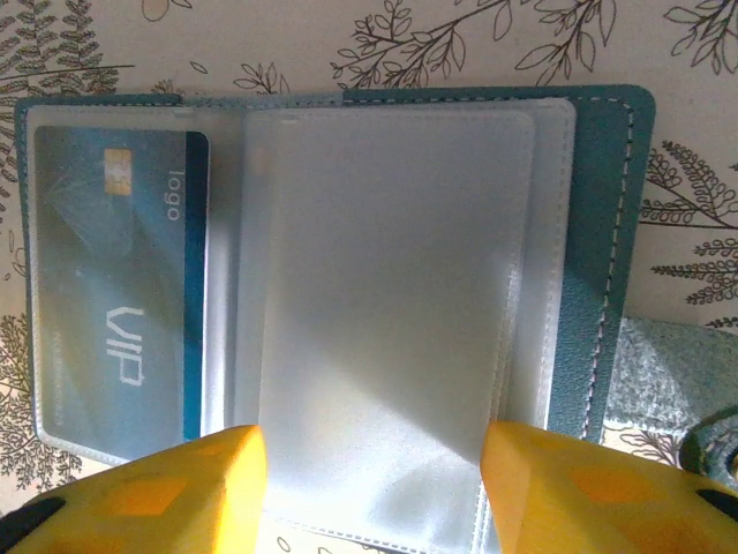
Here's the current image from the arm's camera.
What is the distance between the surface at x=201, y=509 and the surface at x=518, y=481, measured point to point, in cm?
The 3D distance between the surface at x=201, y=509 and the surface at x=518, y=481 comes to 5.1 cm.
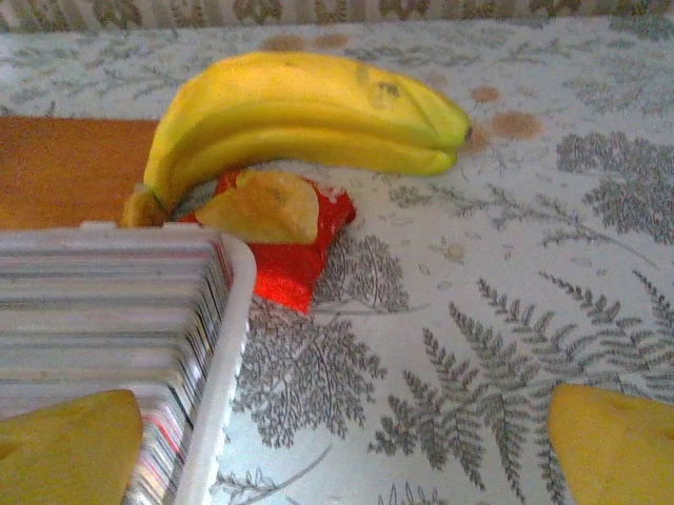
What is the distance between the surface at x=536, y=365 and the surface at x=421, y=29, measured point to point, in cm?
The 3D distance between the surface at x=536, y=365 and the surface at x=421, y=29 comes to 30.3 cm.
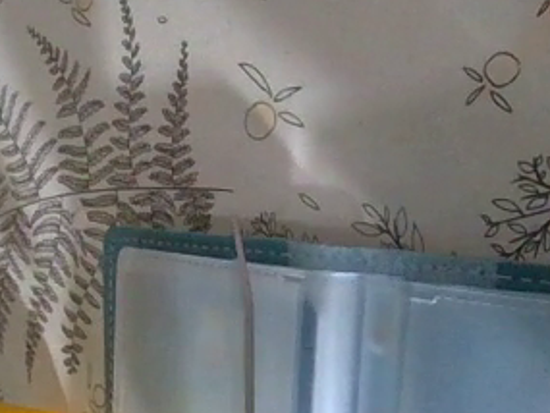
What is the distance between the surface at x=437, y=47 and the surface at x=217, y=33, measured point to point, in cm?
The 3D distance between the surface at x=437, y=47 and the surface at x=217, y=33 comes to 5.4 cm.
